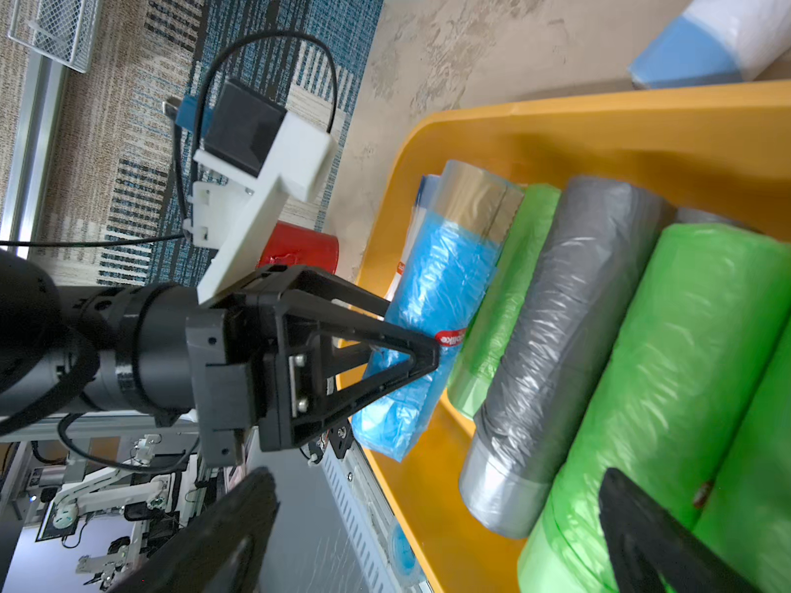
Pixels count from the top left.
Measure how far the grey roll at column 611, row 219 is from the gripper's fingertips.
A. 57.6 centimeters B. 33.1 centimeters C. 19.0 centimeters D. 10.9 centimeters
D
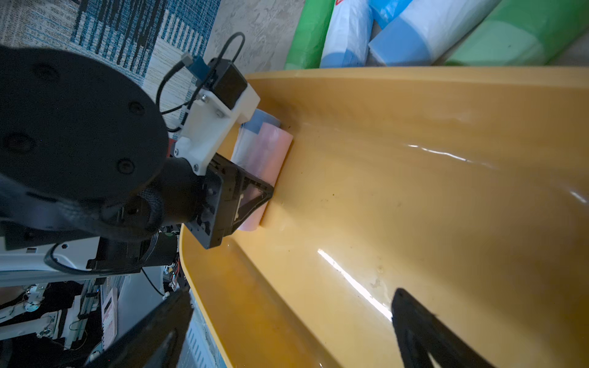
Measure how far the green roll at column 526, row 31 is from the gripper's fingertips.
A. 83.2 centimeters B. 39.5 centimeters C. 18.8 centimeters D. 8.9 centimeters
C
